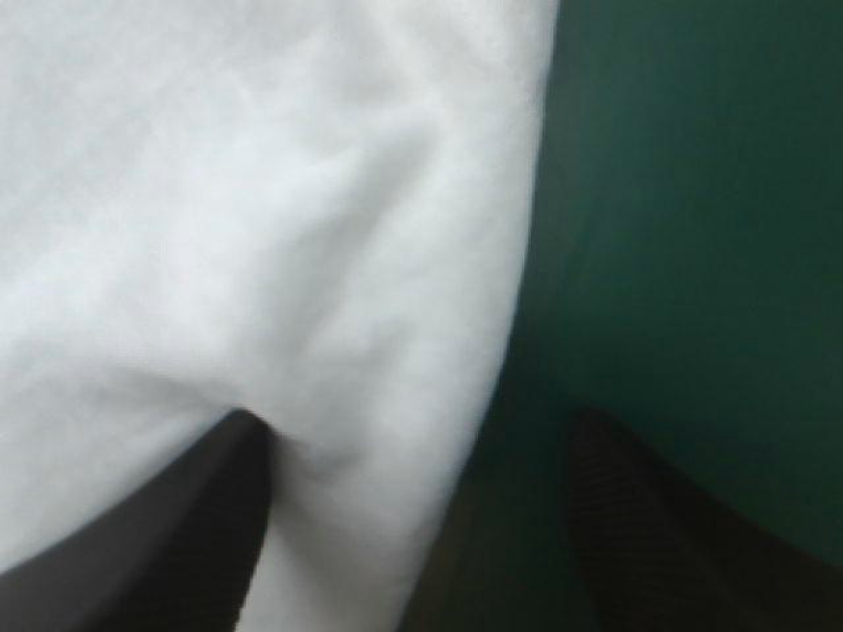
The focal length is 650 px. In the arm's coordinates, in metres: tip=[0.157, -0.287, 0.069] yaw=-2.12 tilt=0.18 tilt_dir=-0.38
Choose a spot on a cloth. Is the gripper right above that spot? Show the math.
Cloth: pixel (265, 198)
Where the gripper would land: (424, 454)
Error right in the image ~ -0.023 m
Error up in the image ~ 0.048 m
Image right, in the arm's axes = (cos(yaw), sin(yaw)) = (cos(-2.12), sin(-2.12)) = (-0.522, -0.853)
Image up, in the arm's axes = (-sin(yaw), cos(yaw)) = (0.853, -0.522)
Move = error right * image right + error up * image up = -0.023 * (-0.522, -0.853) + 0.048 * (0.853, -0.522) = (0.053, -0.005) m
Goal = tip + move = (0.157, -0.287) + (0.053, -0.005) = (0.210, -0.292) m
Distance to move = sqrt(0.053**2 + (-0.005)**2) = 0.053 m
Lined up (within 0.02 m)? 0.053 >= 0.02, so no
